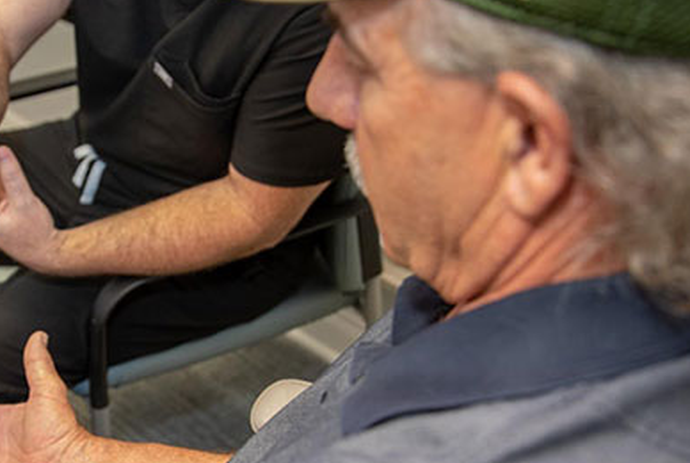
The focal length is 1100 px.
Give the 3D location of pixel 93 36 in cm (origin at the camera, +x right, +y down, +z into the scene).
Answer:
(-38, -30, 164)

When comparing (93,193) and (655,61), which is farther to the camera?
(93,193)

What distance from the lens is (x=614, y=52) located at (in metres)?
0.67

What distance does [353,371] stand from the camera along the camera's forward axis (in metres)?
0.89

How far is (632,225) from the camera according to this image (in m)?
0.68

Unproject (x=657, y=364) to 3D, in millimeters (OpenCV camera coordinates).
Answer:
(186, 80, 689)

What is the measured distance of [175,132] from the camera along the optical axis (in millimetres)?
1576

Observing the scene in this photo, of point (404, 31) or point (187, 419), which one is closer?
point (404, 31)

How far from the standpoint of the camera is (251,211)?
1.44m

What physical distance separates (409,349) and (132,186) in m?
1.02

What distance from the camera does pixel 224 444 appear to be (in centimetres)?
201

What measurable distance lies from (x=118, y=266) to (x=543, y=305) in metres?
0.87

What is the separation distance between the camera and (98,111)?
171 cm

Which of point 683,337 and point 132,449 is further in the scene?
point 132,449

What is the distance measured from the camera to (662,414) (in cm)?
68

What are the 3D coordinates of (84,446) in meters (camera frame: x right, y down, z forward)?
(-0.28, 0.23, 1.17)

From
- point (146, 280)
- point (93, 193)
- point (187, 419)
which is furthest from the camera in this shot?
point (187, 419)

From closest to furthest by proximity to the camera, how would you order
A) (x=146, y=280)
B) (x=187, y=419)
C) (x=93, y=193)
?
1. (x=146, y=280)
2. (x=93, y=193)
3. (x=187, y=419)

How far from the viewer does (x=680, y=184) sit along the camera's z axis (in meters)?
0.67

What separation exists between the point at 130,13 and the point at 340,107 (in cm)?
86

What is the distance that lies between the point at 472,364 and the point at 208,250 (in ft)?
2.64

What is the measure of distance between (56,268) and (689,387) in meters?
0.98

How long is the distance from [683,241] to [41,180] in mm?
1278
